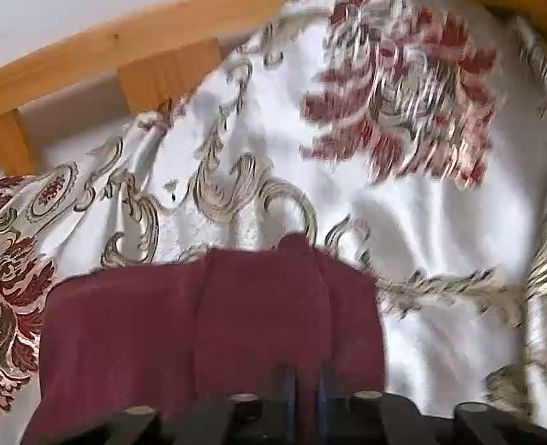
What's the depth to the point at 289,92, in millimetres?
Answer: 362 mm
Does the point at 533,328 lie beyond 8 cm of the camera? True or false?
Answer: True
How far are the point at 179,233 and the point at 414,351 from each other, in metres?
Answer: 0.200 m
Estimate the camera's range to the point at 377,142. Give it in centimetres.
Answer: 30.8 cm
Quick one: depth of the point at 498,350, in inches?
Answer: 7.5 in
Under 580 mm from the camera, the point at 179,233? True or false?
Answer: True
